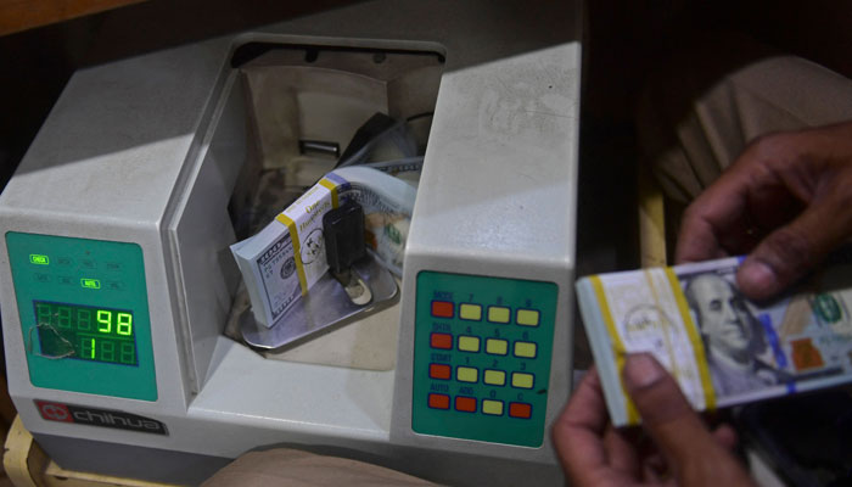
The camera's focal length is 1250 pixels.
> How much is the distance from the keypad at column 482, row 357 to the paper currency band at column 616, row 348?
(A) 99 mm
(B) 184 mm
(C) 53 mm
(A)
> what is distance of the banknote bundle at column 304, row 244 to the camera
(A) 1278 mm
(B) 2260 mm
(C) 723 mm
(C)
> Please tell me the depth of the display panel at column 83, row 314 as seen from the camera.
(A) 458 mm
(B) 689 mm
(B)
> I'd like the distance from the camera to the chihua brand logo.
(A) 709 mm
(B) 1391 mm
(A)
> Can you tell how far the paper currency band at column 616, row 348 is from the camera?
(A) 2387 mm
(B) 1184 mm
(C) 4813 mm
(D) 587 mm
(D)
